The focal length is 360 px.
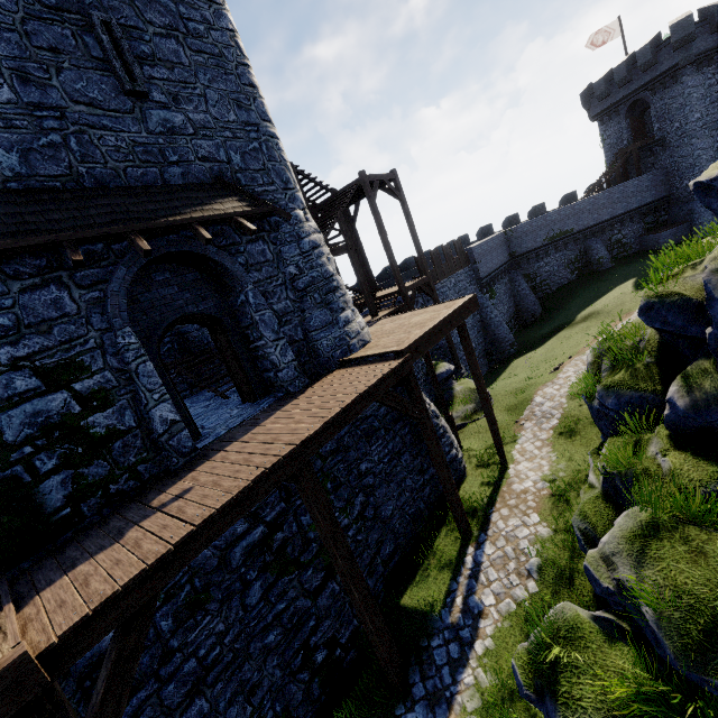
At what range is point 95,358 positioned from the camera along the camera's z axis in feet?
21.9

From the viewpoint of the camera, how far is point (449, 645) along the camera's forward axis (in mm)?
7887

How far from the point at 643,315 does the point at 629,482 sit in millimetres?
3987

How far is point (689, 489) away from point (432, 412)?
23.9ft

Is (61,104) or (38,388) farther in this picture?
(61,104)

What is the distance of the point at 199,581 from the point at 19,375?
486 cm

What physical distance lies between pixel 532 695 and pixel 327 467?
5903mm

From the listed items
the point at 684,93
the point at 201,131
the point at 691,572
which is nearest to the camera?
the point at 691,572

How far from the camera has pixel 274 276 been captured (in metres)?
9.88

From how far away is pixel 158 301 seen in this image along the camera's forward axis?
840 cm

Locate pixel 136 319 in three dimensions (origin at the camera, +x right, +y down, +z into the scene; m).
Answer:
(-4.96, -0.89, 7.99)

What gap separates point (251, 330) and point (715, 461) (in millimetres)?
9822

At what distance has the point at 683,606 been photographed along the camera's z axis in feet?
14.9

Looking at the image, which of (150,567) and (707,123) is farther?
(707,123)

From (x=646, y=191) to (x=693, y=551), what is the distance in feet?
135

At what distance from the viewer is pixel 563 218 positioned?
33531 mm

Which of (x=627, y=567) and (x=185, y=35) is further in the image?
(x=185, y=35)

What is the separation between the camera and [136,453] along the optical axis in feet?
22.8

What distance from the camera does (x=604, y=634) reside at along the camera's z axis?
527cm

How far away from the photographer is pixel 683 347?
797 centimetres

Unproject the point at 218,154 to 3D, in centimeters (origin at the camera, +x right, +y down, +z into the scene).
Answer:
(-357, -520, 911)

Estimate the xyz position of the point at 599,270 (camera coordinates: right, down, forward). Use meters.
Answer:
(22.79, -8.34, 34.00)

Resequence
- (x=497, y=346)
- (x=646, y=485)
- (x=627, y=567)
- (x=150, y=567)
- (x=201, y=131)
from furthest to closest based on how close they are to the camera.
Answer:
(x=497, y=346) → (x=201, y=131) → (x=646, y=485) → (x=627, y=567) → (x=150, y=567)
